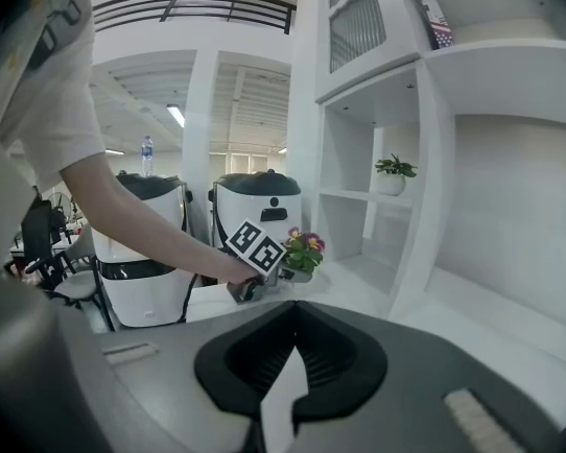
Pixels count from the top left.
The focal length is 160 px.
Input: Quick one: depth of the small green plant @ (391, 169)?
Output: 10.4 inches.
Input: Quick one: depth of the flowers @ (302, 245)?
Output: 14.0 inches.
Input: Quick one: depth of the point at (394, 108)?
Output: 11.0 inches.
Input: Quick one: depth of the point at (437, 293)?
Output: 12.1 inches.
